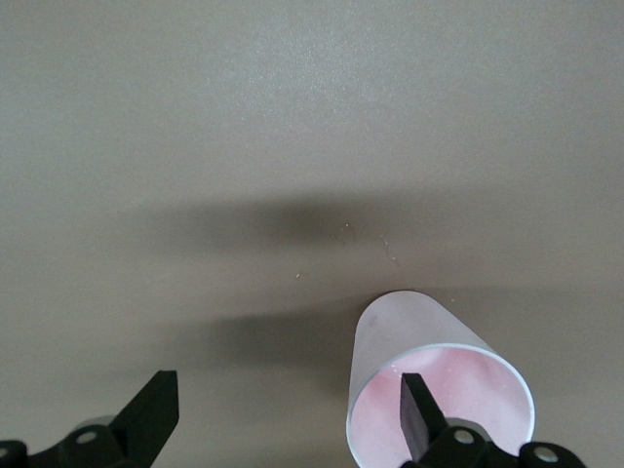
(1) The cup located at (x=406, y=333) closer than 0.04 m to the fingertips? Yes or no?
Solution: no
